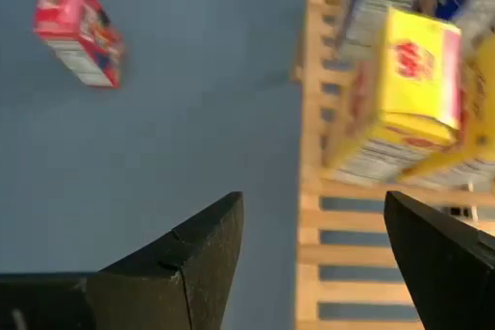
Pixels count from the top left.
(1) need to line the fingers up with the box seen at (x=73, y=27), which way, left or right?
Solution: Left, as far as I can tell.
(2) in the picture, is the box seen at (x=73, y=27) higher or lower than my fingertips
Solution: The box seen at (x=73, y=27) is higher in the picture.
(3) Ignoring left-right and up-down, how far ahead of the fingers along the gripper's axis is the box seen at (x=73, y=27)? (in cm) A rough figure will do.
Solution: About 26 centimetres, forward only.
